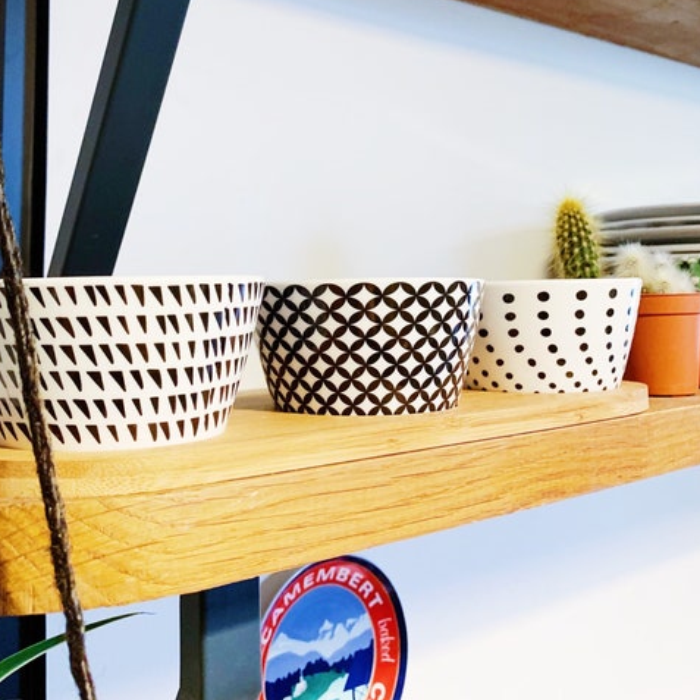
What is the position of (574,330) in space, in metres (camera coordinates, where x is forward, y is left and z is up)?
(0.49, -0.13, 0.01)

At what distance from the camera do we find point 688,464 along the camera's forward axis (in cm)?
53

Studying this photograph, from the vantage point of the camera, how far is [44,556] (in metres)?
0.27

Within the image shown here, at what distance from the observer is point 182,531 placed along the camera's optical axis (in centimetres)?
29

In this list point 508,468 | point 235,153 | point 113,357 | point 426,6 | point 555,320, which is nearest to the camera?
point 113,357

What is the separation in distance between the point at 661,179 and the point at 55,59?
0.66 meters

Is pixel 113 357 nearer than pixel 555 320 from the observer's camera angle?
Yes

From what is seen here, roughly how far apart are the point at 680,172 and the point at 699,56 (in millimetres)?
125

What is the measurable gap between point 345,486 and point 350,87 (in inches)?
16.0

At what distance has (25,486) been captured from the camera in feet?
0.94

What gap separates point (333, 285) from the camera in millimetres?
403

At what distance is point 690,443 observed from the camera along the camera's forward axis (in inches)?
20.8

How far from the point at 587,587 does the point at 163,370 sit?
68 cm

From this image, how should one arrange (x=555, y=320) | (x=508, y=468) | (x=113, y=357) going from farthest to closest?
(x=555, y=320) > (x=508, y=468) > (x=113, y=357)

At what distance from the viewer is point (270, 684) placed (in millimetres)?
644

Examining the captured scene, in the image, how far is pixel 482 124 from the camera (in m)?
0.74

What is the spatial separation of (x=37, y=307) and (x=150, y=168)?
0.88ft

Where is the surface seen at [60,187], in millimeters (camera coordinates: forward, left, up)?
(512, 176, 99)

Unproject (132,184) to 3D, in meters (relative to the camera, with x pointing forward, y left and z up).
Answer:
(0.39, 0.10, 0.08)

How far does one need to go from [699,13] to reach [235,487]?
704mm

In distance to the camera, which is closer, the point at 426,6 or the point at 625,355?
the point at 625,355

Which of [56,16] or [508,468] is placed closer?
[508,468]

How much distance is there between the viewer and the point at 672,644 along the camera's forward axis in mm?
1003
